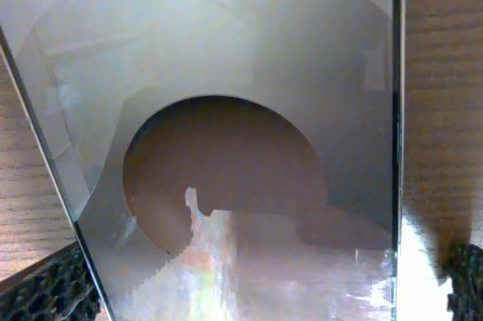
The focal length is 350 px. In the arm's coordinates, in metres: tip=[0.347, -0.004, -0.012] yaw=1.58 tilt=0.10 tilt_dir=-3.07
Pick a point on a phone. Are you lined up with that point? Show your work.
Phone: pixel (203, 56)
Spot straight below the gripper: (282, 262)
Offset right in the picture: about -0.016 m
Offset up in the picture: about 0.055 m
Picture right, in the arm's axes = (cos(yaw), sin(yaw)) = (cos(1.58), sin(1.58)) = (-0.009, 1.000)
Picture up, in the arm's axes = (-sin(yaw), cos(yaw)) = (-1.000, -0.009)
Move = offset right * picture right + offset up * picture up = -0.016 * (-0.009, 1.000) + 0.055 * (-1.000, -0.009) = (-0.055, -0.016) m
New position = tip + move = (0.347, -0.004) + (-0.055, -0.016) = (0.292, -0.020) m
Distance to move = sqrt((-0.055)^2 + (-0.016)^2) = 0.057 m
Lined up (within 0.02 m)? 0.057 >= 0.02, so no
